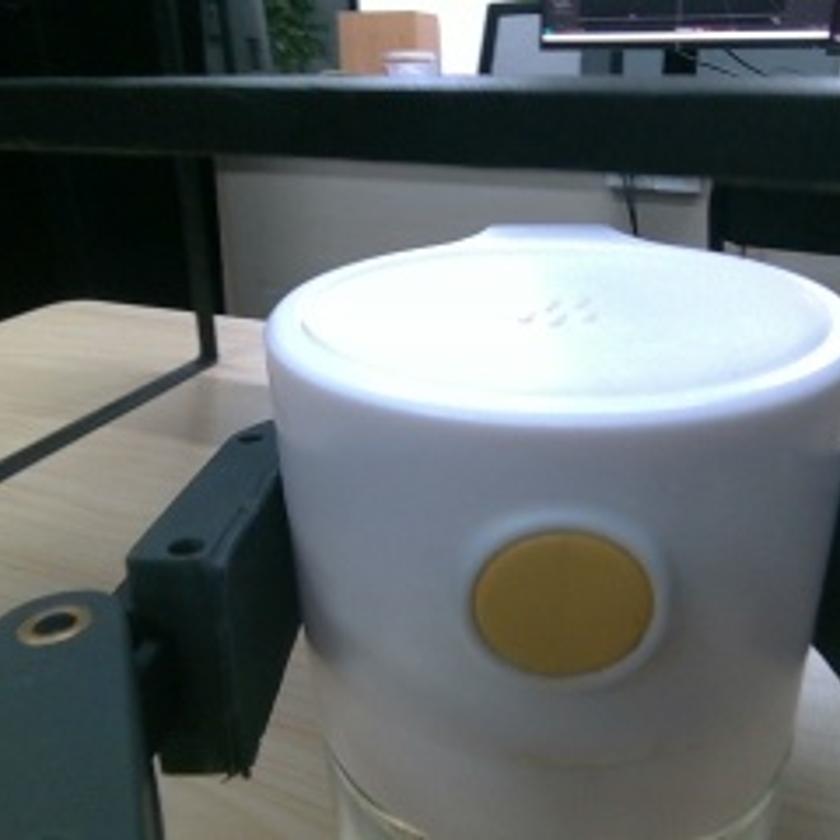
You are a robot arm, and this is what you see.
[request] If someone accidentally deleted half the image and the yellow round button at (565, 607) vanished, which half went, right or left?
[reply] right
[request] If you slide a sheet of paper up over the printed photo from its bottom edge, which of the lid or the yellow round button at (565, 607) gets hidden first?
[reply] the yellow round button
[request] In a top-to-bottom list of what's in the photo, would the lid be placed after the yellow round button at (565, 607)?
[reply] no
